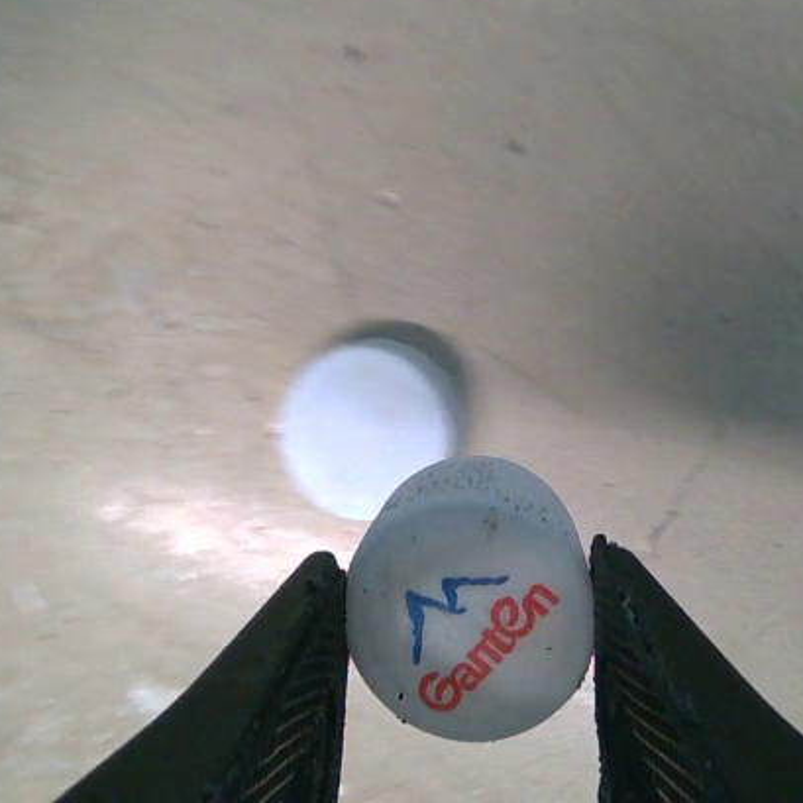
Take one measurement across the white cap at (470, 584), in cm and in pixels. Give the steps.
Real size ≈ 3.4 cm
Edges: (470, 458), (470, 739)
Apparent size = 739 − 458 = 281 px
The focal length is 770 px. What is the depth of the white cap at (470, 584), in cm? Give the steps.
Distance = focal length × real size / apparent size = 770 × 3.4 / 281 = 9.3 cm
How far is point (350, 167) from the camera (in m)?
0.174
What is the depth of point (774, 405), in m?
0.160
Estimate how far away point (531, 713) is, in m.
0.088
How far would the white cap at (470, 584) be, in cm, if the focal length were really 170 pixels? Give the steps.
Distance = focal length × real size / apparent size = 170 × 3.4 / 281 = 2.1 cm
